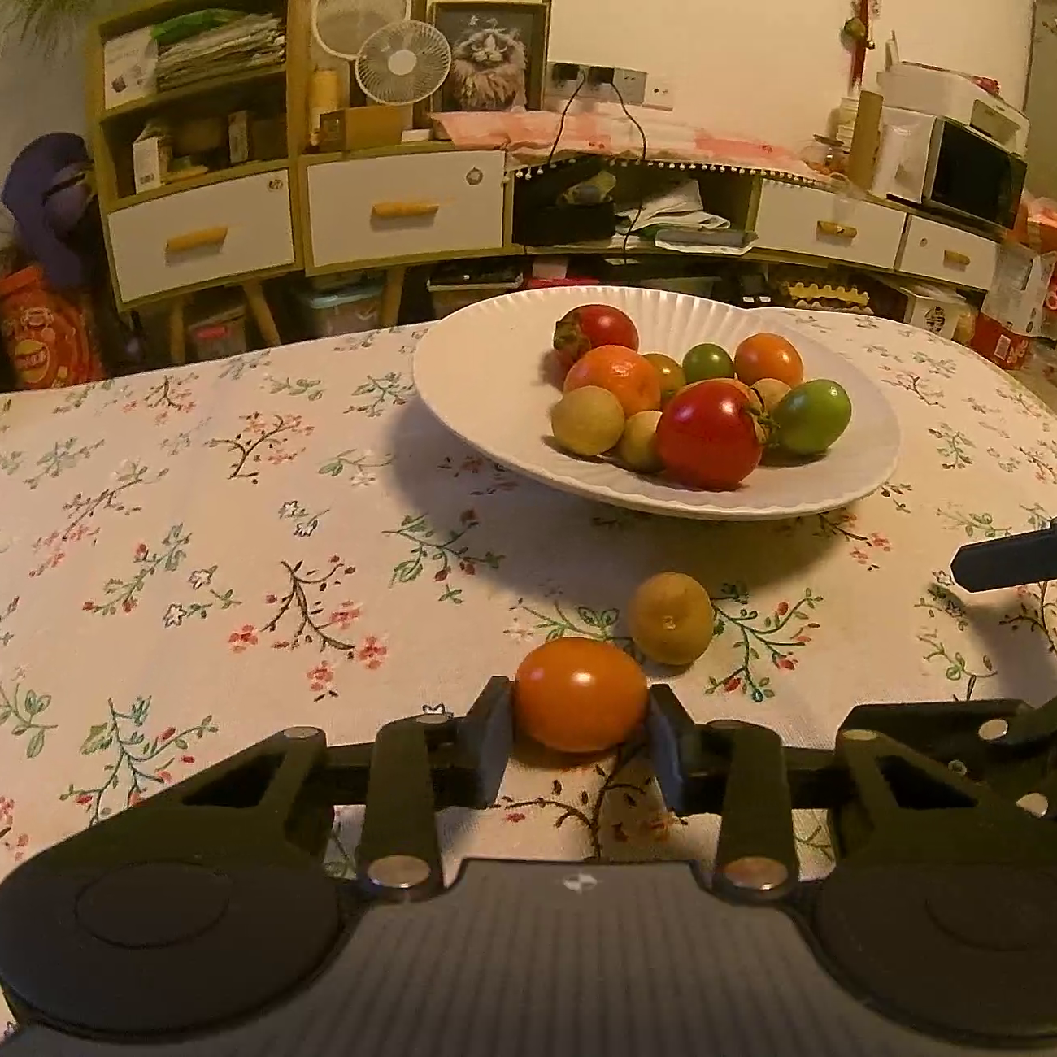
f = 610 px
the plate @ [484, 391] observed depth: 25 cm
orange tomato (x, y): [581, 693]
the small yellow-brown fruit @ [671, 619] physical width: 3 cm
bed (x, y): Not in frame
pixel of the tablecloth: [191, 529]
